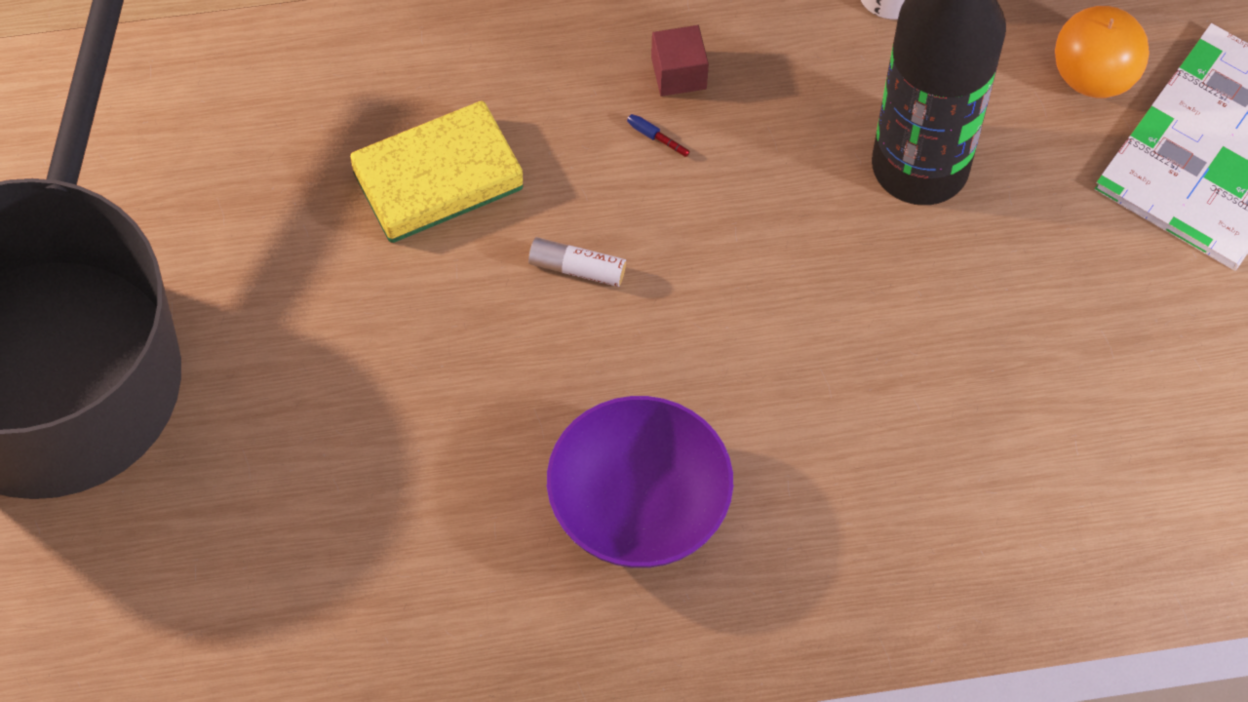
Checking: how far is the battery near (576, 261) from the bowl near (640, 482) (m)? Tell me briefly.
approx 0.18 m
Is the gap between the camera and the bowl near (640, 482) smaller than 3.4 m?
Yes
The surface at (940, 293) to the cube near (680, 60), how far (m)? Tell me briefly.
Looks like 0.27 m.
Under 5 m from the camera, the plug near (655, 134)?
Yes
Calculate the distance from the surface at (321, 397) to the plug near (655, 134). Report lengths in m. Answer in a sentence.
I'd say 0.33 m.
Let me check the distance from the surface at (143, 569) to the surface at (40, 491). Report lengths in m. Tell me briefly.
Close to 0.09 m.
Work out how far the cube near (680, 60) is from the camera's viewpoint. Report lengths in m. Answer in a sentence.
The camera is 1.94 m from the cube near (680, 60).
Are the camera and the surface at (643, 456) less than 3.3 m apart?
Yes
